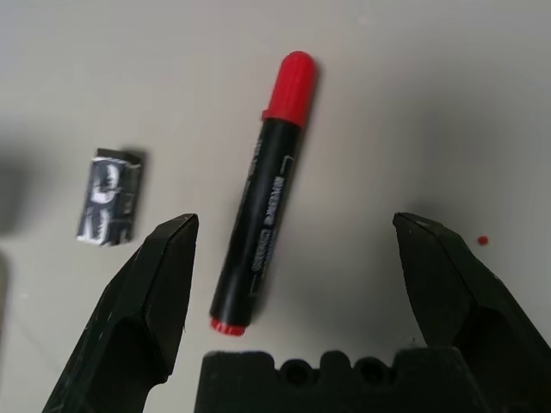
[request] Find a marker. Give the pixel, then the depth in inches.
[reply] (x=263, y=198), 5.6 inches
[request] please estimate depth for the spot at (x=63, y=47)
Use inches.
[reply] 6.6 inches.
